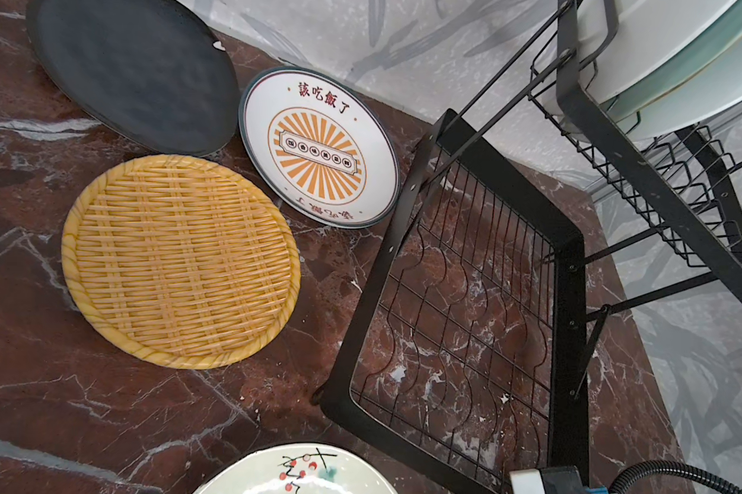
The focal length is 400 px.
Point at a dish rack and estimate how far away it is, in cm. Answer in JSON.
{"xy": [457, 379], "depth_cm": 45.8}
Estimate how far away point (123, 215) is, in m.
0.312
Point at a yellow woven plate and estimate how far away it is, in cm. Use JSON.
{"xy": [180, 248], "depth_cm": 33.1}
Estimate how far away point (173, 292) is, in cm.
31.4
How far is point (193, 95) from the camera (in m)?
0.393
